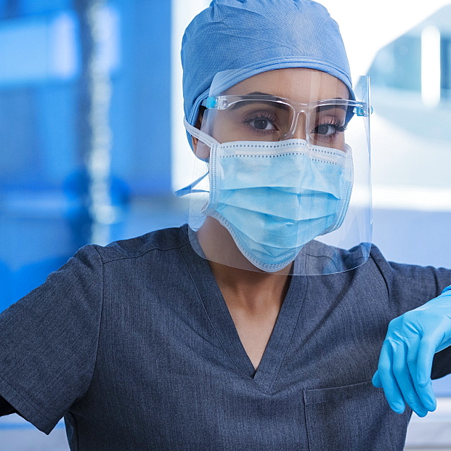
Input: What's the camera depth reading for the face mask seen at 276,194? Give it in mm. Format: JSON
Output: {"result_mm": 841}
Input: Report the depth value at the blue surgical cap seen at 256,43. Give it in mm. Format: JSON
Output: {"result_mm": 855}
Input: what is distance of the clear eyeglasses seen at 279,118 to the camera
Give it in mm. Format: JSON
Output: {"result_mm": 843}
Input: What's the distance from my viewpoint to the clear face shield seen at 282,174? Give it in mm. Format: JSON
Output: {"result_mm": 836}
